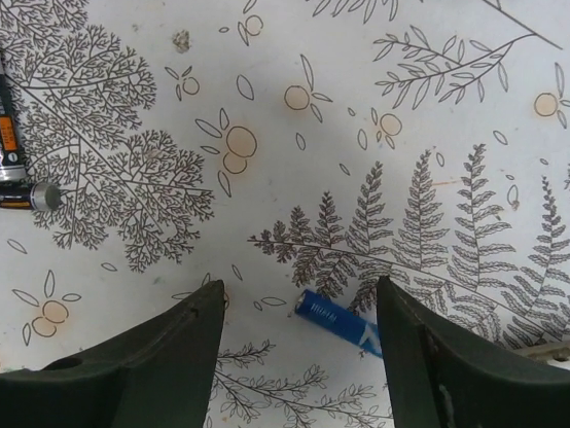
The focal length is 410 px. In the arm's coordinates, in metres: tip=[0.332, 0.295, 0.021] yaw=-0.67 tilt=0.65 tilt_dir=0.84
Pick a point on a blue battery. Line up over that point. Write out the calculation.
Blue battery: pixel (318, 310)
Spot straight below the gripper: (299, 285)
Error right in the picture ≈ 0.007 m
Error up in the picture ≈ -0.009 m
Picture right, in the arm's axes = (cos(yaw), sin(yaw)) = (cos(-0.67), sin(-0.67)) = (0.784, -0.621)
Picture up, in the arm's axes = (-sin(yaw), cos(yaw)) = (0.621, 0.784)
Move = error right * picture right + error up * picture up = 0.007 * (0.784, -0.621) + (-0.009) * (0.621, 0.784) = (0.000, -0.011) m
Goal = tip + move = (0.332, 0.295) + (0.000, -0.011) = (0.332, 0.284) m
Length of the move = sqrt(0.000^2 + (-0.011)^2) = 0.011 m
Lined up before the move (within 0.02 m)? 0.011 < 0.02, so yes
